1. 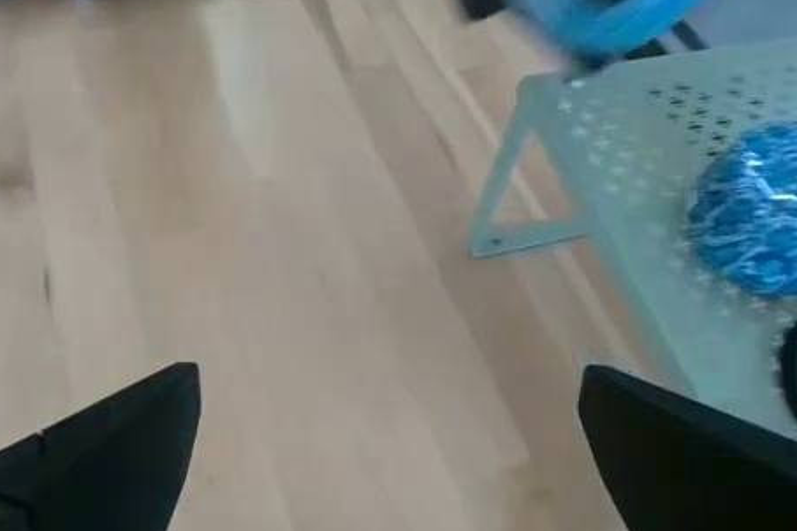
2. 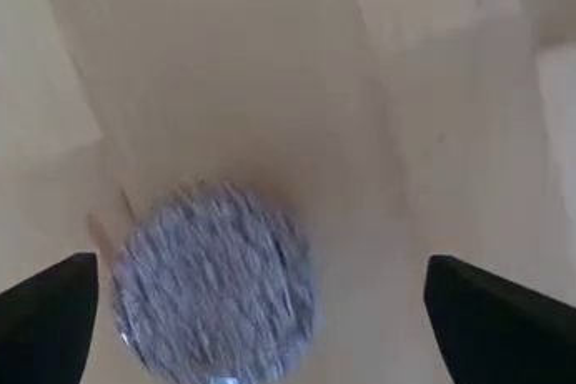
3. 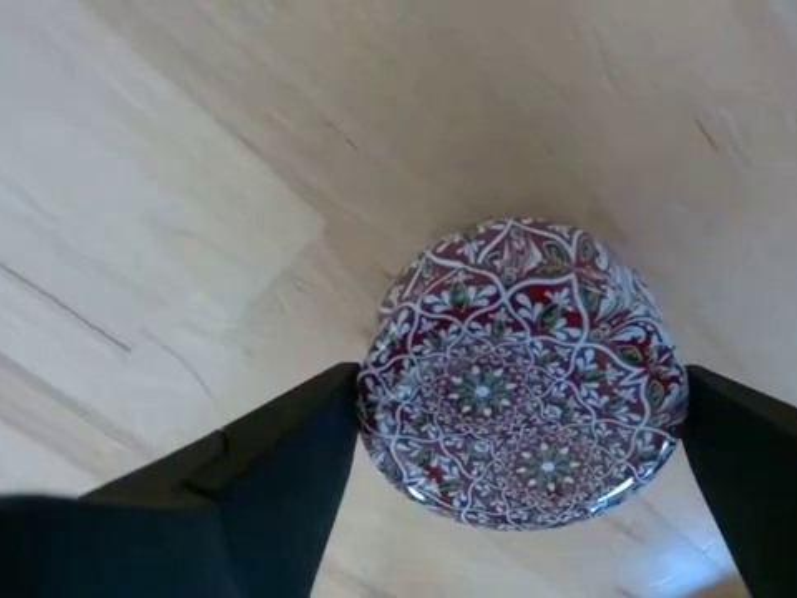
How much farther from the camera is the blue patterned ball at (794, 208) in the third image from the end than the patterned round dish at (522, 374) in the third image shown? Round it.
4 in.
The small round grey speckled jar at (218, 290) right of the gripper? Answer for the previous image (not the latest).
No.
